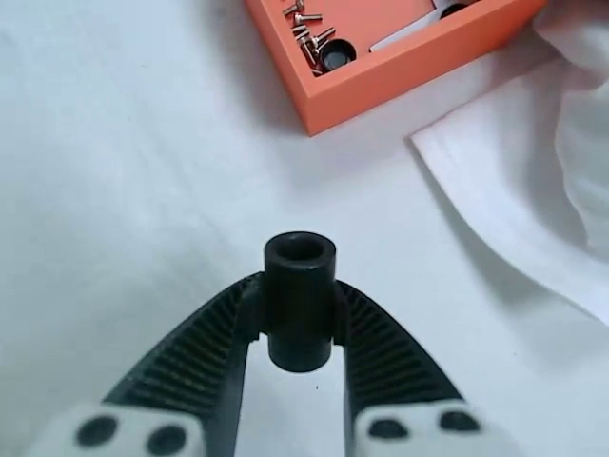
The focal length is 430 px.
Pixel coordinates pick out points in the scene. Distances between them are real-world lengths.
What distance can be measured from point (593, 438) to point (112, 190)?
0.236 m

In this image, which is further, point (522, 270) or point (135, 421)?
point (522, 270)

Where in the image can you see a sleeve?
[300, 259]

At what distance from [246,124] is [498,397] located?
6.40 inches

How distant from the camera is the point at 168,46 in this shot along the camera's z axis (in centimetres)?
19.8

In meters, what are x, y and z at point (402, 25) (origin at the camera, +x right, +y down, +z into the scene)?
(0.040, -0.091, 0.192)

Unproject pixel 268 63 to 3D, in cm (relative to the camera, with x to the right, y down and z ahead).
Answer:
(-2.0, -7.6, 19.7)

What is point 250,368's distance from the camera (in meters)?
0.187

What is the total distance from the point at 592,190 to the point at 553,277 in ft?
0.118

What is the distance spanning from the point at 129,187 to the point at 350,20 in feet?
0.408

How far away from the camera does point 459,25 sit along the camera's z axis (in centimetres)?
14.5

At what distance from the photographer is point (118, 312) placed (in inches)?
7.51

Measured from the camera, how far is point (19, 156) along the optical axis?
19.6cm

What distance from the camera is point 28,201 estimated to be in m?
0.195

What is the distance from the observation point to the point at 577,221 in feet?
0.609

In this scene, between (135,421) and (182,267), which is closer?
(135,421)

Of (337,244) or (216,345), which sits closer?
(216,345)

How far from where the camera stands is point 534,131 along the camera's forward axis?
19.0 centimetres
